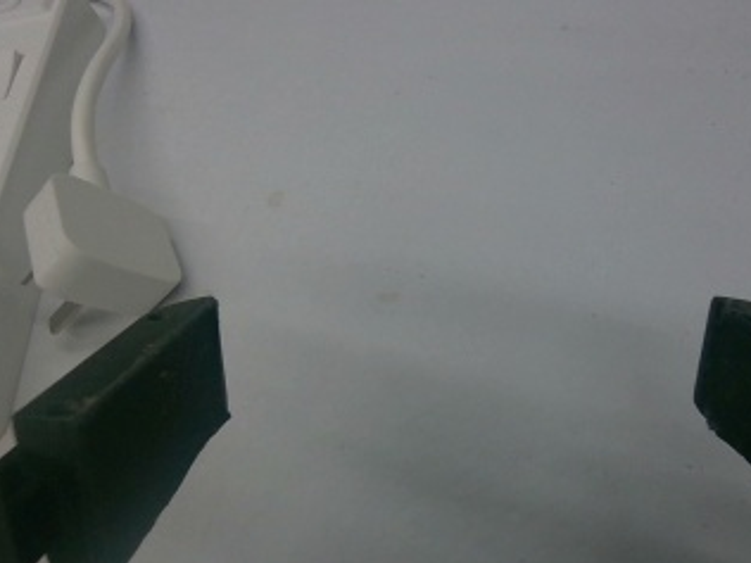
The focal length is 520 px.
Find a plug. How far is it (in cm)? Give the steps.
Location: (105, 260)
Endpoints: (32, 257), (167, 230)
Apparent span = √((167 − 32)² + (257 − 230)²) = 138 px
Actual span ≈ 3.9 cm
Depth = focal length × actual span / apparent span = 520 × 3.9 / 138 = 14.7 cm
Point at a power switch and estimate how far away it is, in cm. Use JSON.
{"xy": [1, 65], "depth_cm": 20.1}
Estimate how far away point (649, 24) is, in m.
0.206
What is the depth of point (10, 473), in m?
0.056
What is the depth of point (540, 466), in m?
0.121
